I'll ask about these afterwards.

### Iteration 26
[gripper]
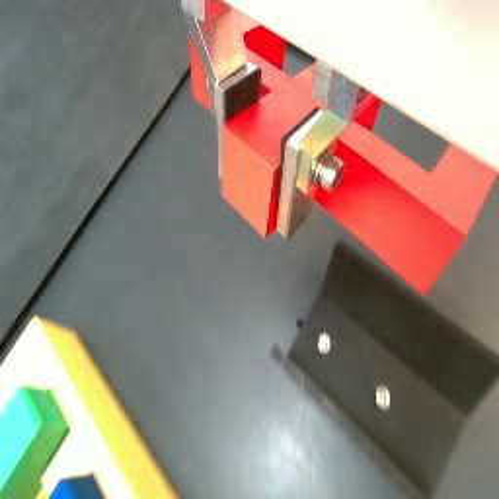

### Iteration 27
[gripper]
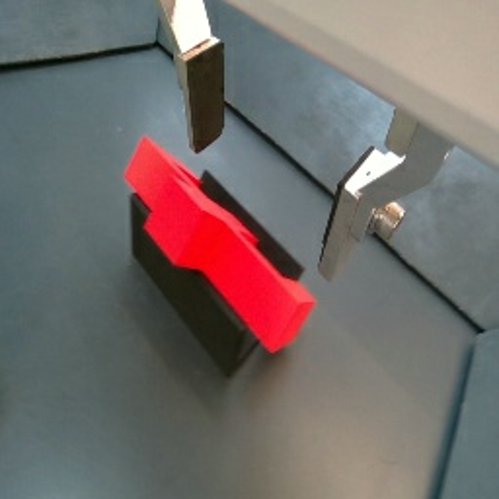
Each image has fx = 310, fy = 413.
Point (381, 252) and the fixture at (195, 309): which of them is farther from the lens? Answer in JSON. {"value": "point (381, 252)"}
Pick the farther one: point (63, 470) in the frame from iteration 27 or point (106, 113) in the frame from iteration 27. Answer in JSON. {"value": "point (106, 113) in the frame from iteration 27"}
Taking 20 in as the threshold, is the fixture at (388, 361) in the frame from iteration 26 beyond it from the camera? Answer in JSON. {"value": false}
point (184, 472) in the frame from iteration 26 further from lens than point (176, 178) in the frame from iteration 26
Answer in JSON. {"value": false}
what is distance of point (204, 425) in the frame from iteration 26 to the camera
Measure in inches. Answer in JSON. {"value_in": 10}
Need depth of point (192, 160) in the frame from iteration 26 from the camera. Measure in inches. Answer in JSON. {"value_in": 14}
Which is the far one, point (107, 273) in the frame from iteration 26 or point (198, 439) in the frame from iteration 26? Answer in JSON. {"value": "point (107, 273) in the frame from iteration 26"}
